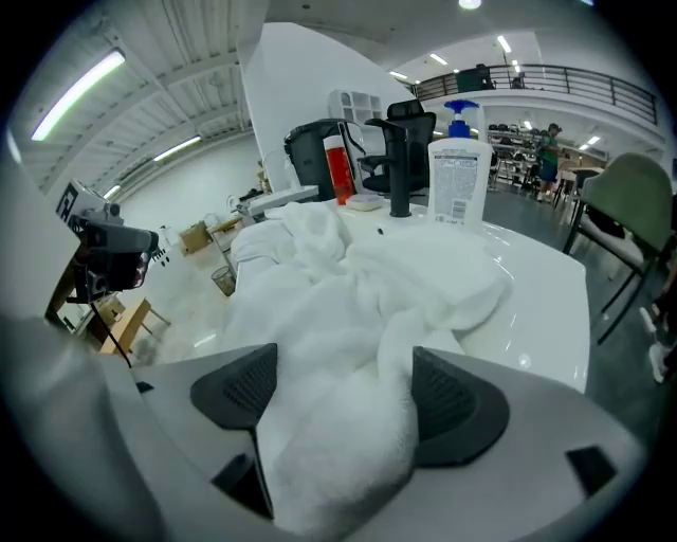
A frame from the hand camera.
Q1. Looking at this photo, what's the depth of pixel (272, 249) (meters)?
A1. 0.31

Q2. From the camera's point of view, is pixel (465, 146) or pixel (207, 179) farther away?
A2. pixel (207, 179)

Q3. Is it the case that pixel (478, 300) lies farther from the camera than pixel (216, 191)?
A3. no

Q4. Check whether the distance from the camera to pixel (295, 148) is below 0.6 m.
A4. no

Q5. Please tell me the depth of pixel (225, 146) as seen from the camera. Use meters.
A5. 3.29

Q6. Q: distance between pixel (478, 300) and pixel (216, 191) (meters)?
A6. 5.72

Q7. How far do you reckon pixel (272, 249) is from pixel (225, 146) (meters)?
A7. 5.56

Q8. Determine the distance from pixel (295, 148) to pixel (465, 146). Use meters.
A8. 1.76

